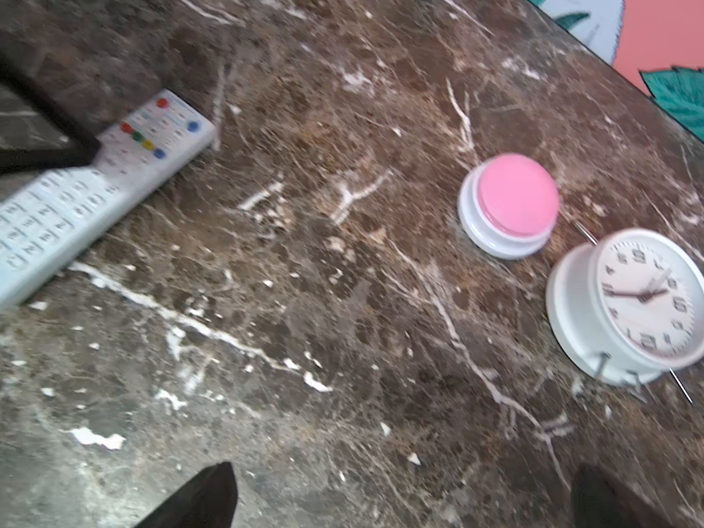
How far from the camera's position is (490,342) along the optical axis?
0.864 ft

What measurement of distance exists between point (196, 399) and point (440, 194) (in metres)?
0.24

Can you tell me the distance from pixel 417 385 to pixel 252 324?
0.13 metres

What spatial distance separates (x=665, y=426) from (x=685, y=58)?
0.38m

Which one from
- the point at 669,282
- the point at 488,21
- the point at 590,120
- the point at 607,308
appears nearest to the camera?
the point at 607,308

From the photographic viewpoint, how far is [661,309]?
0.23m

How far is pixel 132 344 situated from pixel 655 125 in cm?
53.3

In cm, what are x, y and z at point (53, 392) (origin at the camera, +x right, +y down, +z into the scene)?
(-18.6, 7.7, 24.5)

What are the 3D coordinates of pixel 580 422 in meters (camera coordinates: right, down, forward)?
(0.181, 0.117, 0.244)

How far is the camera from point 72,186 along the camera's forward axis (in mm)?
271

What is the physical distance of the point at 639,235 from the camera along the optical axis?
0.24 metres

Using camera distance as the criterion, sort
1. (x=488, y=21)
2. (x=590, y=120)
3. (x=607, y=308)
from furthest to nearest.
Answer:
(x=488, y=21), (x=590, y=120), (x=607, y=308)

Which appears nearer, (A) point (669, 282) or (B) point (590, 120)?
(A) point (669, 282)

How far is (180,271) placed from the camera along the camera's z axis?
0.905 feet

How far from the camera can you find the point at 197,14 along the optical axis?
362 mm

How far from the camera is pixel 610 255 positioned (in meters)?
0.24

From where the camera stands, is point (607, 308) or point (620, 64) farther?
point (620, 64)

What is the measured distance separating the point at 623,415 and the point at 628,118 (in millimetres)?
299

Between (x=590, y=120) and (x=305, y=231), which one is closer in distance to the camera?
(x=305, y=231)

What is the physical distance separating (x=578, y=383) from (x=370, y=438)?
0.567 feet

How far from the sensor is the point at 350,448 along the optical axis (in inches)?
9.29

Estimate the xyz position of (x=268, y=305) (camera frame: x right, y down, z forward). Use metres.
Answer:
(-0.060, 0.030, 0.269)

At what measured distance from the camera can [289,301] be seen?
27.0 cm
